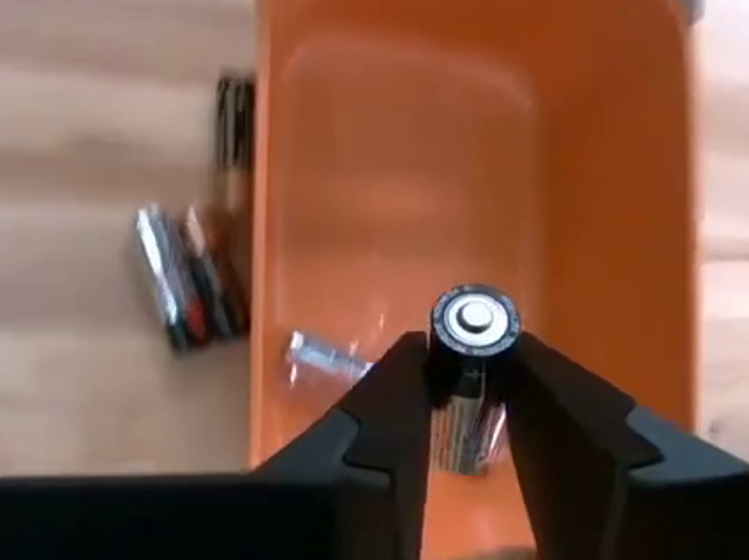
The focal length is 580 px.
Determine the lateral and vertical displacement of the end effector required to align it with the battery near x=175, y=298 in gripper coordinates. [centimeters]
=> Left by 9.5 cm, down by 2.6 cm.
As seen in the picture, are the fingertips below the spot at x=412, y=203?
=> Yes.
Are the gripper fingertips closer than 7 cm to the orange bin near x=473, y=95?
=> No.
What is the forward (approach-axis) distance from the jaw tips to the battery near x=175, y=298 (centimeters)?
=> 8.2 cm.
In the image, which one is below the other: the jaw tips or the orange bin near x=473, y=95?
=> The jaw tips.
